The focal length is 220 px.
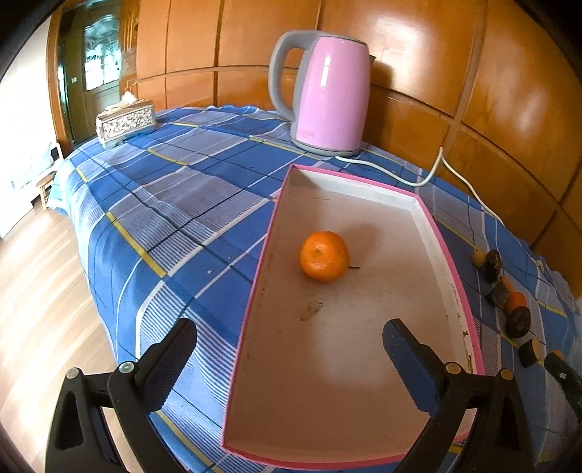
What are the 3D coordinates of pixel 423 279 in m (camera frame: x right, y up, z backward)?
(0.142, -0.028, -0.204)

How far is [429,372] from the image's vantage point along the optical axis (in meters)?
0.061

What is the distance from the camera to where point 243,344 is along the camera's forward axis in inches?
4.97

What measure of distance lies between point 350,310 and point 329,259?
0.046 metres

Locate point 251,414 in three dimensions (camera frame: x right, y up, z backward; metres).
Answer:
(-0.024, -0.101, -0.113)

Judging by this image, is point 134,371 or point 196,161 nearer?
point 134,371

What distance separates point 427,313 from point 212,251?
211 mm

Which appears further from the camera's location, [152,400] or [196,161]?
[196,161]

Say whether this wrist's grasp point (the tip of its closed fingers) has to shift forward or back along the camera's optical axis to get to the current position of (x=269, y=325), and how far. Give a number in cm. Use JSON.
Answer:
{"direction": "forward", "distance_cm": 2.8}

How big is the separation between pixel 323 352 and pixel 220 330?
0.251 ft

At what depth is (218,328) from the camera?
0.504 ft

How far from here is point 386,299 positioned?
18.3cm

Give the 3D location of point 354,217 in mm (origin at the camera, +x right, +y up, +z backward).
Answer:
(80, 43, -260)

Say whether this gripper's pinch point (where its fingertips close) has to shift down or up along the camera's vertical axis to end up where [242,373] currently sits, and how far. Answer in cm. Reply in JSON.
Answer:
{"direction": "down", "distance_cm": 4.4}

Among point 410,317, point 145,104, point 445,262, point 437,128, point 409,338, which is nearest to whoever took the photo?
point 409,338

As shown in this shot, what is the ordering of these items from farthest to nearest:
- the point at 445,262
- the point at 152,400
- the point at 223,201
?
the point at 223,201, the point at 445,262, the point at 152,400

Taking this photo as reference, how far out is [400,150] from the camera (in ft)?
1.520

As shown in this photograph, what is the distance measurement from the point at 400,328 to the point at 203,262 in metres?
0.165

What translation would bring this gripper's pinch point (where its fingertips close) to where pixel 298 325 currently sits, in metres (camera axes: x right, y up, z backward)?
(0.008, -0.019, -0.030)

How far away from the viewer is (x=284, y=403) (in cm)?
12.1

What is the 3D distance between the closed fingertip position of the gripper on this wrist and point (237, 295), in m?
0.059

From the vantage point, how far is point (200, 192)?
0.268 meters

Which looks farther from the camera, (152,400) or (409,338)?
(409,338)

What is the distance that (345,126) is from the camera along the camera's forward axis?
349mm

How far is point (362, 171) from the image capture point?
359mm

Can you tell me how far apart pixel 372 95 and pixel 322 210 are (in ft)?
1.322

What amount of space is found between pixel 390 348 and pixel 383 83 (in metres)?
0.562
